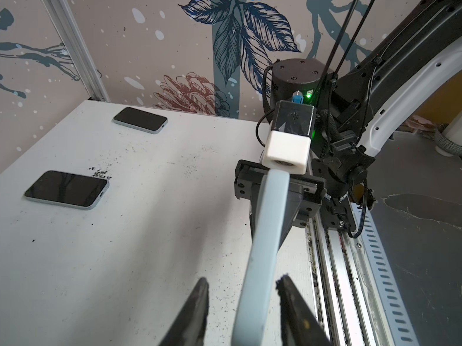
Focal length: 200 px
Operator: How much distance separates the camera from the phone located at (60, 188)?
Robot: Roughly 43.1cm
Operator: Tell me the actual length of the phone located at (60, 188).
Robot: Roughly 15.3cm
